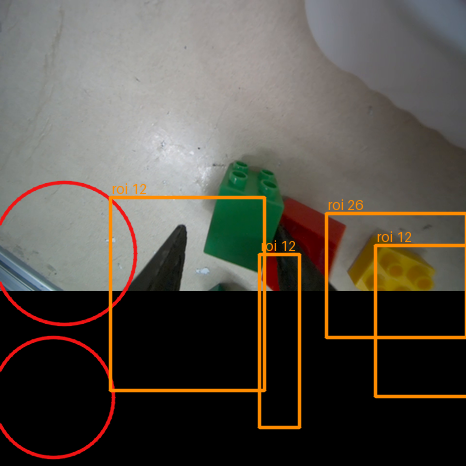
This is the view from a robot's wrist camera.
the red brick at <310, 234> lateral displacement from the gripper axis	right: 0.04 m
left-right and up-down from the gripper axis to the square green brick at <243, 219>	right: 0.01 m; up: 0.02 m
